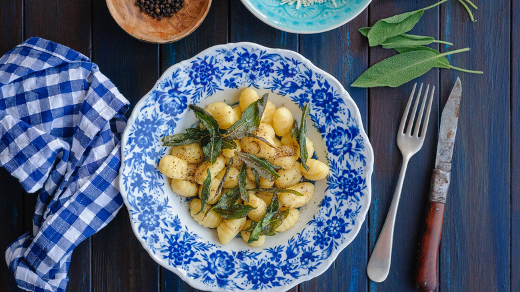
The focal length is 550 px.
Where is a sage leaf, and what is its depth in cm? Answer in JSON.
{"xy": [400, 69], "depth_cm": 54.5}
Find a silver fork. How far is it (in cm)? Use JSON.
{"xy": [407, 151], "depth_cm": 54.8}
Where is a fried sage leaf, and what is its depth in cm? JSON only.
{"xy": [301, 135], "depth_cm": 50.1}
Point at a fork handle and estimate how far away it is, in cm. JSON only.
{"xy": [387, 235], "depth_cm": 54.7}
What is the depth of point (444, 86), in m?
0.56
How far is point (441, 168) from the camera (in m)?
0.54
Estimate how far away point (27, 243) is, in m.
0.54
